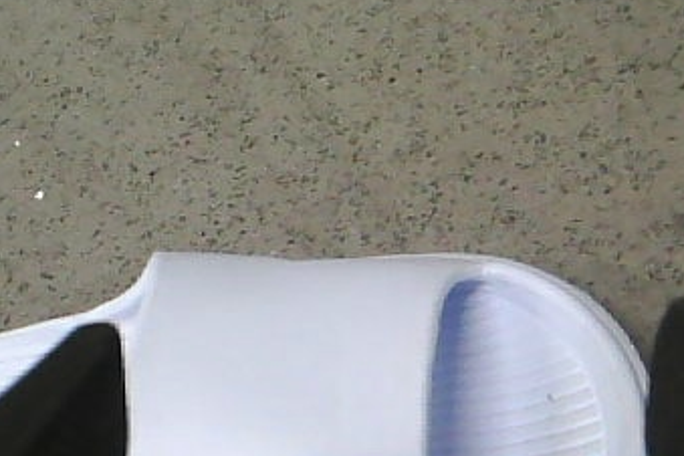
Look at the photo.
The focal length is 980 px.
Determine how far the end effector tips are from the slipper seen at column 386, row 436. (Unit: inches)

4.3 inches

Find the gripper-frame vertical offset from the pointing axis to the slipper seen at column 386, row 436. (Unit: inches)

2.8 inches down

